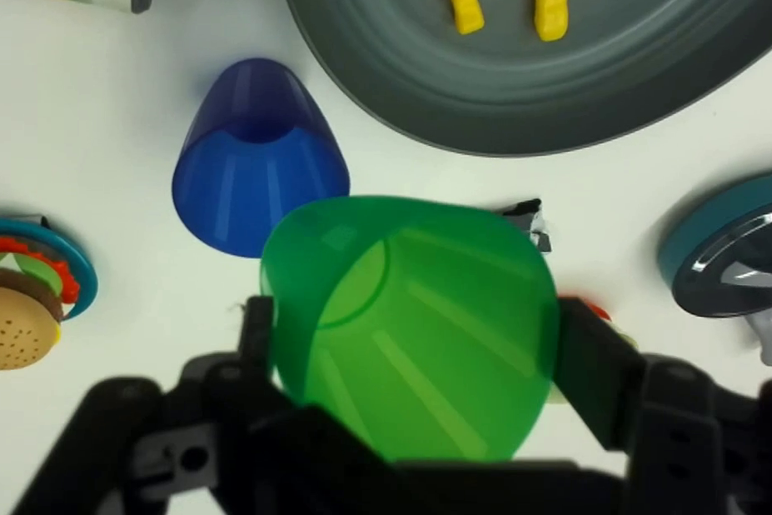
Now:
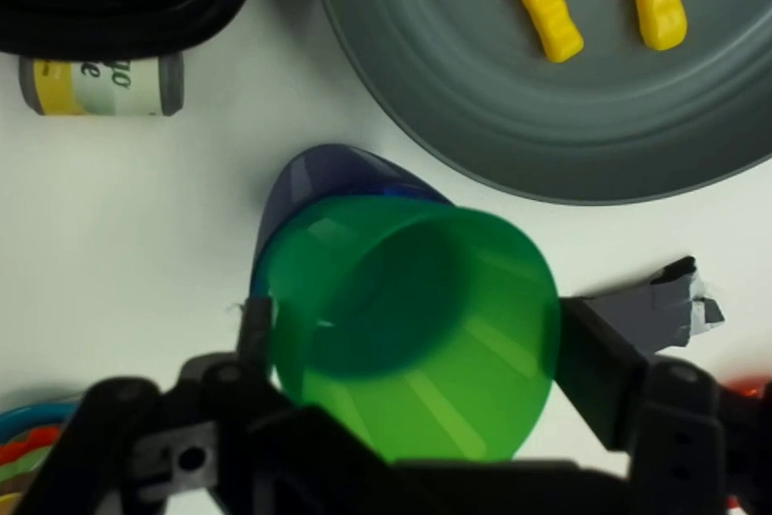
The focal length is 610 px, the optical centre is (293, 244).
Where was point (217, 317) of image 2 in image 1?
[156, 178]
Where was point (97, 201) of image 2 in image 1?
[66, 68]
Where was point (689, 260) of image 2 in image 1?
[536, 201]
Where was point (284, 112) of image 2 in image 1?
[235, 25]
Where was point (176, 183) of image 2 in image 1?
[135, 66]
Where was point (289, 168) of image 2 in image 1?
[232, 79]
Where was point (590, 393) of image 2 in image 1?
on the gripper
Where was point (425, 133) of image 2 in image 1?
[341, 74]
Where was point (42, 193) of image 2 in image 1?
[19, 53]
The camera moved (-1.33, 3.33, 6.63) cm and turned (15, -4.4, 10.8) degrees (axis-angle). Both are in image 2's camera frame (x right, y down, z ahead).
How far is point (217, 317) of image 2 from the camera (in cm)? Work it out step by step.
In image 1: (156, 178)
Lens distortion: small
Corrected for the turn = (156, 178) rotated by (-15, 4.4, -10.8) degrees = (208, 360)
Disparity in y = 360 − 317 = 43 px
Pixels from centre = 360 − 244 = 116 px
Depth = (focal length × move down − pixels from centre × move ahead) ÷ disparity = (610 × 3.33 − 116 × 6.63) ÷ 43 = (2031.3 − 769.08) ÷ 43 = 1262.22 ÷ 43 = 29.4 cm
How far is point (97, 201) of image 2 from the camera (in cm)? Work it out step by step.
In image 1: (66, 68)
Lens distortion: small
Corrected for the turn = (66, 68) rotated by (-15, 4.4, -10.8) degrees = (111, 272)
Disparity in y = 272 − 201 = 71 px
Pixels from centre = 272 − 244 = 28 px
Depth = (focal length × move down − pixels from centre × move ahead) ÷ disparity = (610 × 3.33 − 28 × 6.63) ÷ 71 = (2031.3 − 185.64) ÷ 71 = 1845.66 ÷ 71 = 26.0 cm
